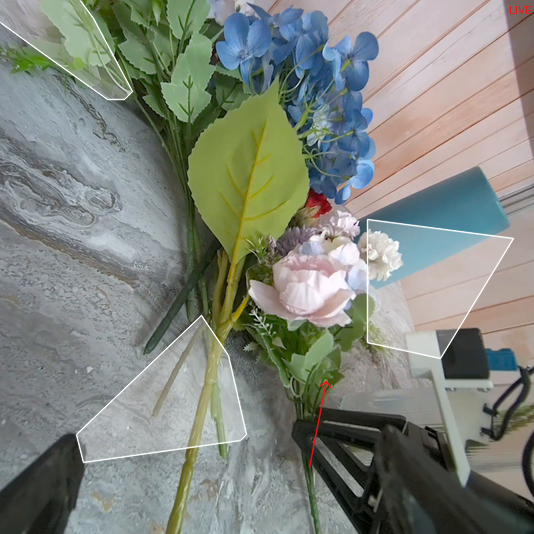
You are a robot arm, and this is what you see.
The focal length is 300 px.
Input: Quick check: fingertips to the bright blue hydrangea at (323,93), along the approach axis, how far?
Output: Approx. 25.0 centimetres
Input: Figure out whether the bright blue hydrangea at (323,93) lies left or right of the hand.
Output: Right
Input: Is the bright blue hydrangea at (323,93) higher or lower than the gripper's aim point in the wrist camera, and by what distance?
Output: 10.4 centimetres up
